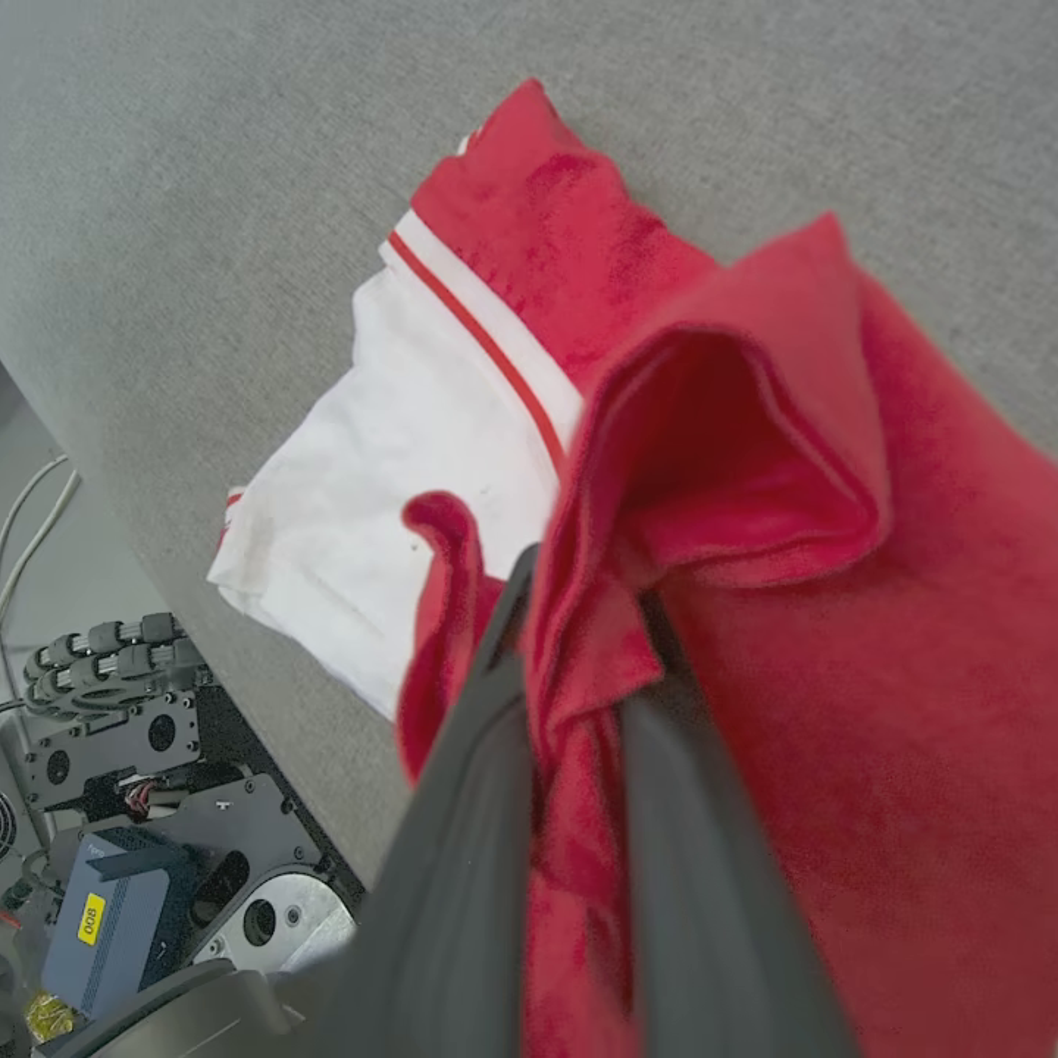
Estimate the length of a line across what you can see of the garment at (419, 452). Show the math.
Real span ≈ 16.2 cm
Opposite edges: (297, 640), (609, 161)
Apparent span = √((609 - 297)² + (640 - 161)²) = 572 px
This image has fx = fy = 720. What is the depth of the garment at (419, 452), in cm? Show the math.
Depth = focal length × real span / apparent span = 720 × 16.2 / 572 = 20.4 cm
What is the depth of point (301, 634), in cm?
20.9
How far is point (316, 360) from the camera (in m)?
0.24
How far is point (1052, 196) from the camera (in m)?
0.17
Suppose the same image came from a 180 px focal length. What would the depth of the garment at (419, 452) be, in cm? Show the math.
Depth = focal length × real span / apparent span = 180 × 16.2 / 572 = 5.1 cm
